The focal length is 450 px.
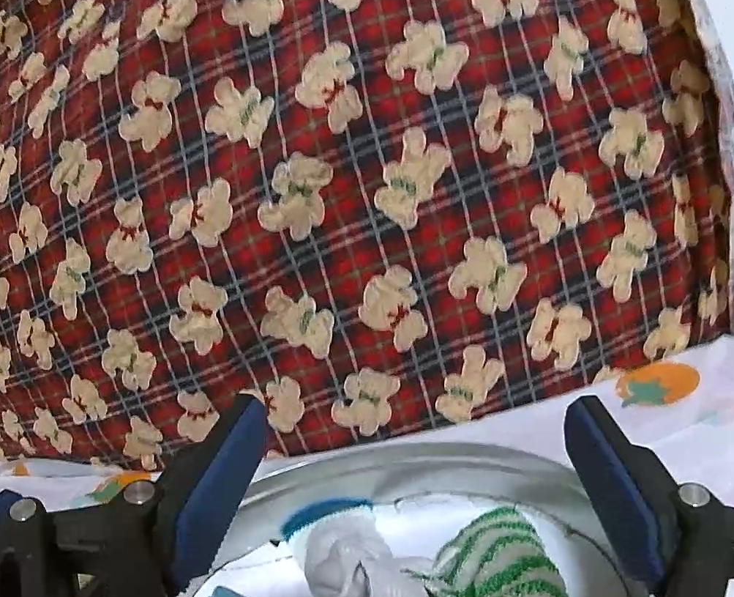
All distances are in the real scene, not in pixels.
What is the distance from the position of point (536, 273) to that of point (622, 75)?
0.752 feet

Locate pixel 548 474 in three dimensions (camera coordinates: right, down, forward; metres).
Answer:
(0.100, 0.101, 0.226)

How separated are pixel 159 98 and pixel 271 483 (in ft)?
1.196

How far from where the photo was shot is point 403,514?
0.295 metres

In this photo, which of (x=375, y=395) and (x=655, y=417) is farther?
(x=375, y=395)

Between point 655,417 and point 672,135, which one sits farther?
point 672,135

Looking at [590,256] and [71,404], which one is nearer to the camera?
[590,256]

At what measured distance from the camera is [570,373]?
0.432 metres

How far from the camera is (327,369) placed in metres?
0.440

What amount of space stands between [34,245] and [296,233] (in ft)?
1.084

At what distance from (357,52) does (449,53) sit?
0.084m

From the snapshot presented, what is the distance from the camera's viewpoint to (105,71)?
14.71 inches

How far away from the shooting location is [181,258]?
412 millimetres

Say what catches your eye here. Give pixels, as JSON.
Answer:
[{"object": "white sock", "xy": [366, 573]}]

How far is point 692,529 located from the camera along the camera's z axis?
5.7 centimetres

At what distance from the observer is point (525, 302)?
0.418 metres

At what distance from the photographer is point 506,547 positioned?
0.169 m

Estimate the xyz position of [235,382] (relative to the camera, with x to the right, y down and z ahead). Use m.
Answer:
(-0.136, 0.086, 0.445)
